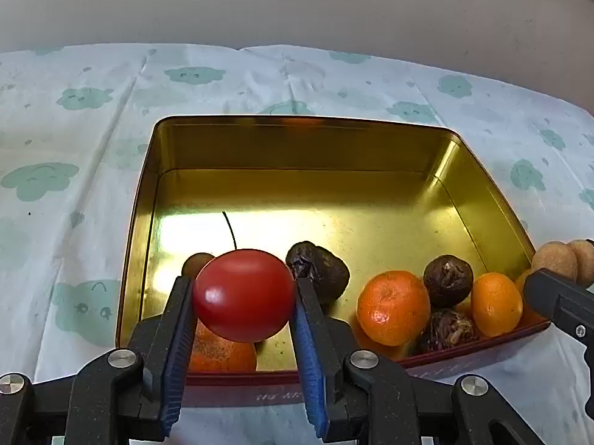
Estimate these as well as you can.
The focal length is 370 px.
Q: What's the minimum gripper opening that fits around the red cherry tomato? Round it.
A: 3 cm
